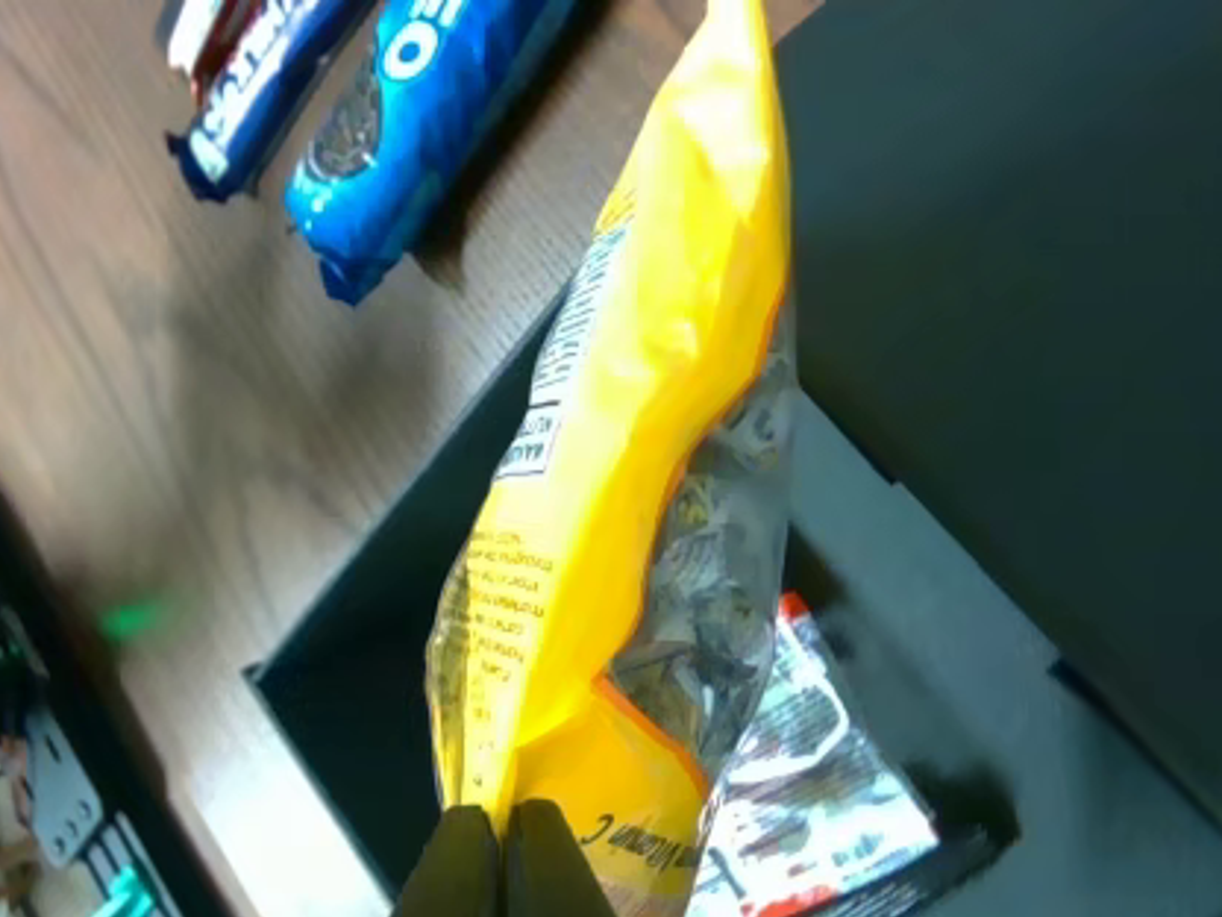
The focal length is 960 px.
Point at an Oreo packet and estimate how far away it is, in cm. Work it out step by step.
Location: (453, 60)
Opposite edges: (354, 80), (465, 158)
Span in the image = sqrt((465 - 354)^2 + (158 - 80)^2) = 136 px
Physical span: about 3.8 cm
Distance = focal length * physical span / span in the image = 960 * 3.8 / 136 = 26.8 cm
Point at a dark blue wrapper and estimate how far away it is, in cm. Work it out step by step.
Location: (233, 166)
Opposite edges: (227, 61), (299, 108)
Span in the image = sqrt((299 - 227)^2 + (108 - 61)^2) = 86 px
Physical span: about 2.9 cm
Distance = focal length * physical span / span in the image = 960 * 2.9 / 86 = 32.4 cm
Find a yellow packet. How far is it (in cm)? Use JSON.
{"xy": [656, 351], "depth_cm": 9.0}
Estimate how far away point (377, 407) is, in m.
0.35
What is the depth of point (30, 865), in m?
2.27
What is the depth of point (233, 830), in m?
0.43
